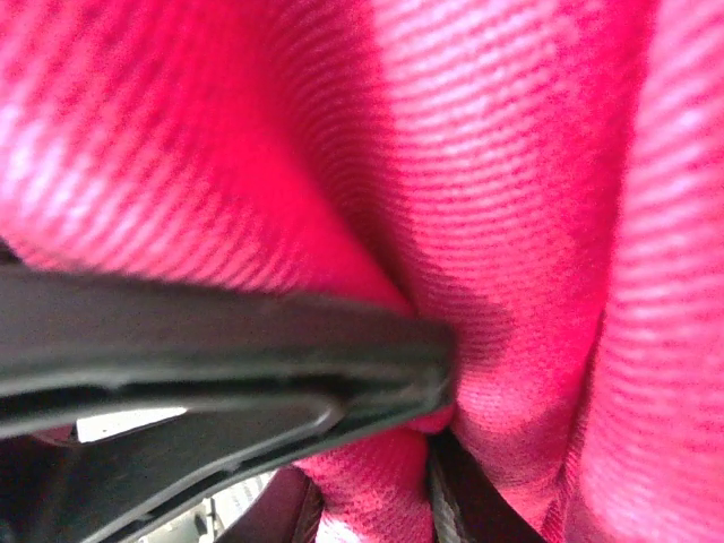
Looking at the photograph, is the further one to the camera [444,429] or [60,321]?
[444,429]

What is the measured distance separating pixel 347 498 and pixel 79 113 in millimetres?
64

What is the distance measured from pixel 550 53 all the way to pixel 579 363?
0.05 metres

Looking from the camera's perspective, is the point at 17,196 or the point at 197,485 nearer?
the point at 17,196

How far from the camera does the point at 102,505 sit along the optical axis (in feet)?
0.20

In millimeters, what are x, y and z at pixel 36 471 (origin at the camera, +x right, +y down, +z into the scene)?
(-47, 28, 62)

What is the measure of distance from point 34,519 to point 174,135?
0.200 feet

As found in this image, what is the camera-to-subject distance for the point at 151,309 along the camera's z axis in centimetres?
3.6

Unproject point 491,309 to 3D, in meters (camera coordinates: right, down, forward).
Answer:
(0.017, 0.005, 0.061)

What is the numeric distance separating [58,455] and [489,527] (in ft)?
0.20

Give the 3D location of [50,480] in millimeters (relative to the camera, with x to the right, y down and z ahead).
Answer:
(-46, 30, 64)

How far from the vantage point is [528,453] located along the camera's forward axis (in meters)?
0.08

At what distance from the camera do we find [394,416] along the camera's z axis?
53 mm

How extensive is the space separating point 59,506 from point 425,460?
0.188 feet

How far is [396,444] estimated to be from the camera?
0.238 feet

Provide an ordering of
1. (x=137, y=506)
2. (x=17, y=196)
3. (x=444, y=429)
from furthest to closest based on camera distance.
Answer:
1. (x=444, y=429)
2. (x=137, y=506)
3. (x=17, y=196)

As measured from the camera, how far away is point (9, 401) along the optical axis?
0.123ft

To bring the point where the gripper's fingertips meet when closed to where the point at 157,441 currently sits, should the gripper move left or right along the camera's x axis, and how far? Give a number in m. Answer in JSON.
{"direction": "left", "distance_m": 0.031}

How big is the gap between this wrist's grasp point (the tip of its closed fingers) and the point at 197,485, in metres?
0.04

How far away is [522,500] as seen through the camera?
93mm

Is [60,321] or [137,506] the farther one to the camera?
[137,506]

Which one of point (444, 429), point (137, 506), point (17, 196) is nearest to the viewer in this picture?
point (17, 196)

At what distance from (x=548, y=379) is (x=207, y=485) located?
52 mm

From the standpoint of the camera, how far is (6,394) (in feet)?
0.11

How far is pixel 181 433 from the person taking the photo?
60 mm

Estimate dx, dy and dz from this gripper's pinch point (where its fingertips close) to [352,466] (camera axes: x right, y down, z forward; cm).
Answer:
(-0.4, -0.6, -2.8)
